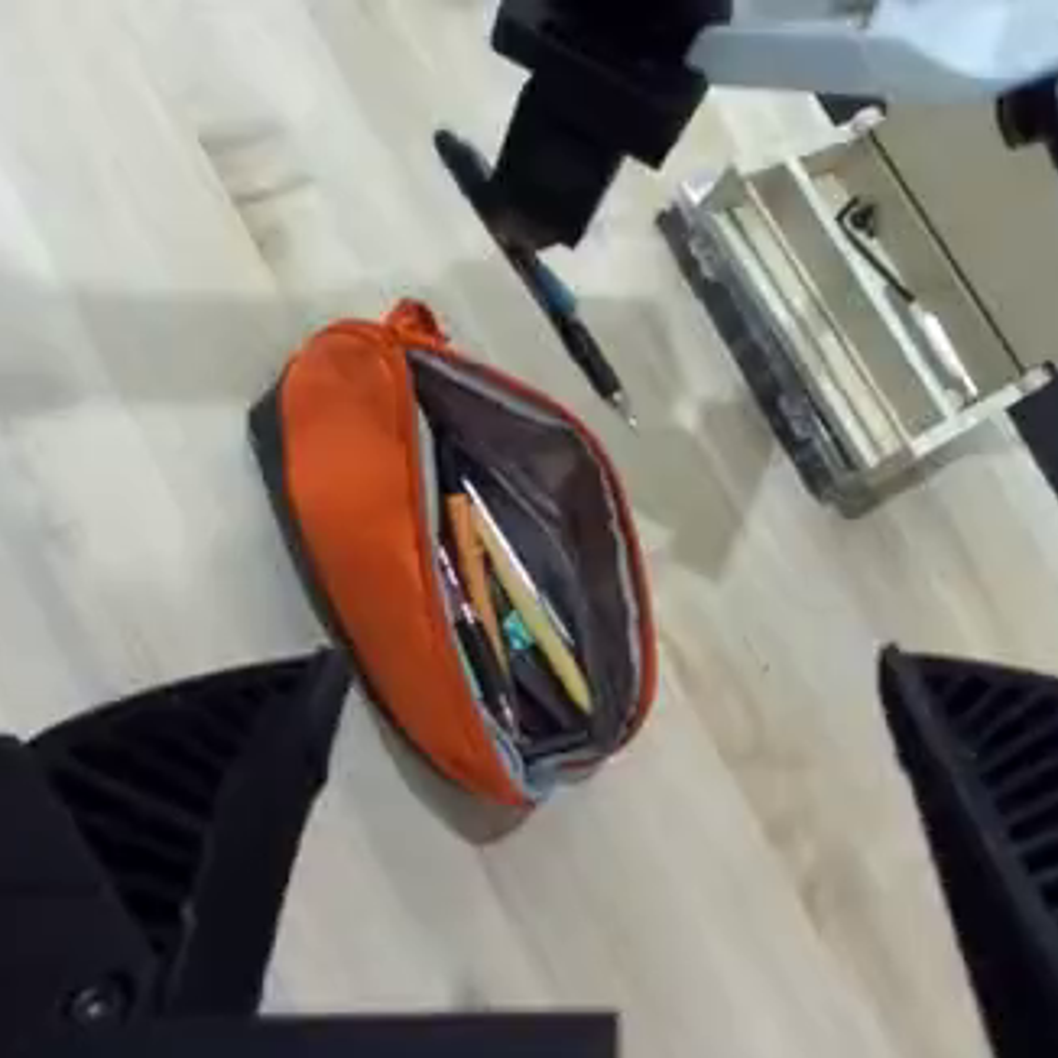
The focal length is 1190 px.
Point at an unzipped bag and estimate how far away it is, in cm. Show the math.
Pixel: (465, 598)
Edge pixels: (328, 326), (604, 758)
Size in pixels = √((604 − 328)² + (758 − 326)²) = 513 px
Actual size ≈ 21.9 cm
Depth = focal length × actual size ÷ size in pixels = 1190 × 21.9 ÷ 513 = 50.8 cm
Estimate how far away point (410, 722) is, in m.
0.499
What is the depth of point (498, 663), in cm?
52.3
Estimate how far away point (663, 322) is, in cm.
66.5
